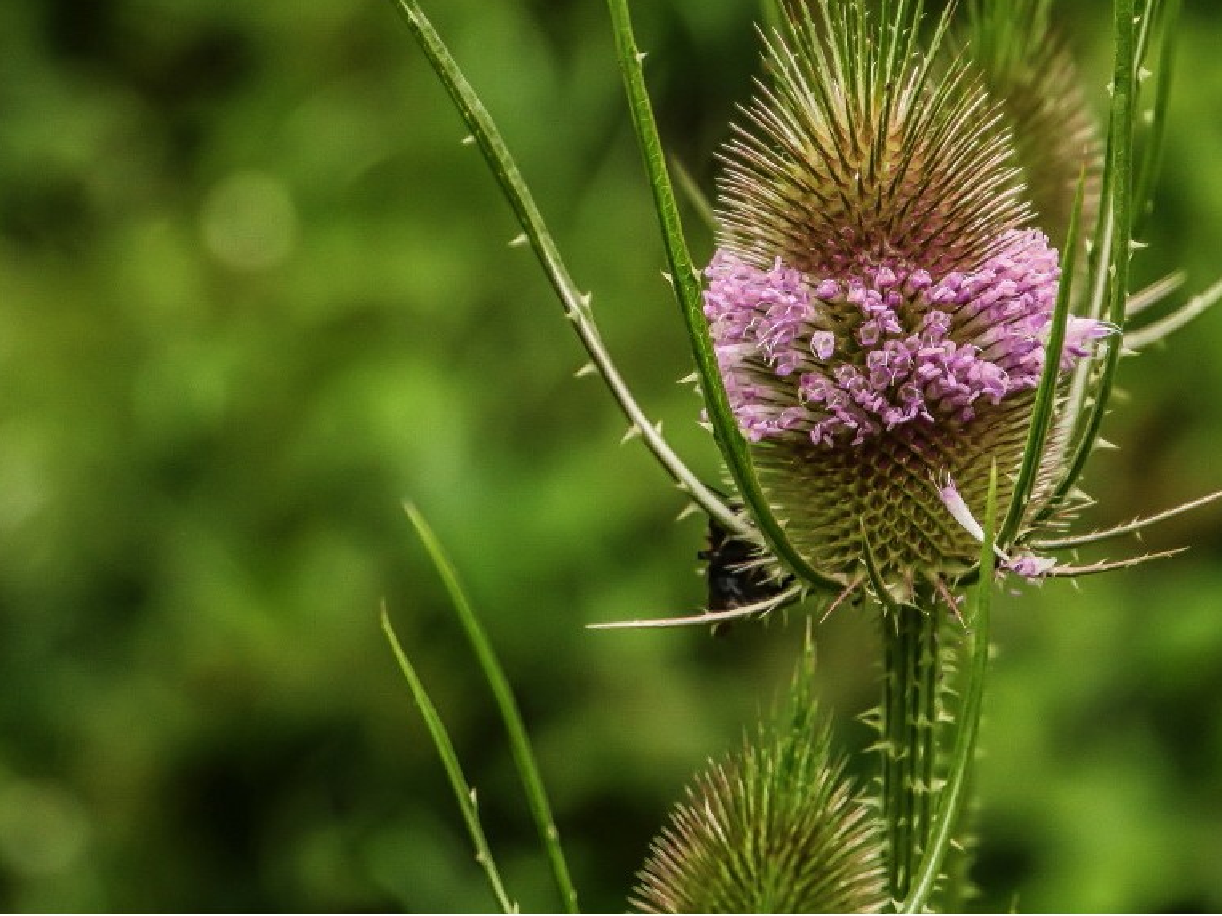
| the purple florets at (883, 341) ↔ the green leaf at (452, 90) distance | 6cm |
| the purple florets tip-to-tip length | 4cm |
